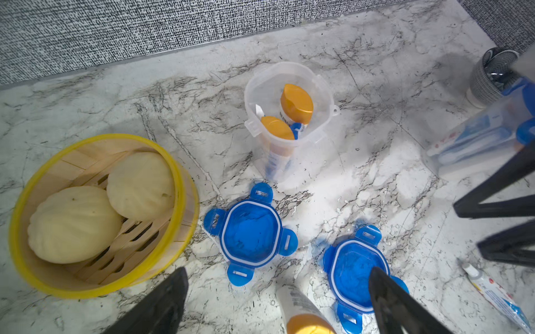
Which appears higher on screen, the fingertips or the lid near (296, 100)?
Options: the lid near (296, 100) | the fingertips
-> the lid near (296, 100)
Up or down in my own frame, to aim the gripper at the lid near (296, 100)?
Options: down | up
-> up
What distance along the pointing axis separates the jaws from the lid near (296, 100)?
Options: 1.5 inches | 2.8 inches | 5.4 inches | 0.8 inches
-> 5.4 inches
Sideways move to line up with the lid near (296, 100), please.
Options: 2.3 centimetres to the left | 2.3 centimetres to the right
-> 2.3 centimetres to the right
